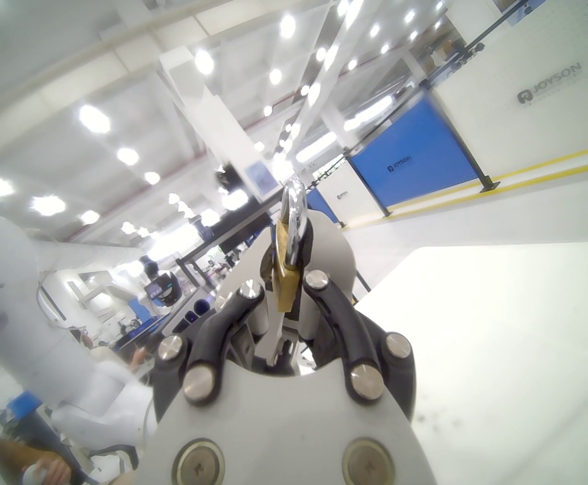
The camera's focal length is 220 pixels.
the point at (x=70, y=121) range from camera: 218cm.
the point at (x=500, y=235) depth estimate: 137cm.
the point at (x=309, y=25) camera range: 281cm.
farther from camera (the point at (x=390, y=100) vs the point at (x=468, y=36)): The point at (x=390, y=100).
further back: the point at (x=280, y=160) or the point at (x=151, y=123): The point at (x=280, y=160).
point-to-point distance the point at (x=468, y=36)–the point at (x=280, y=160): 406cm.
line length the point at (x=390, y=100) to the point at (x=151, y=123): 497cm.
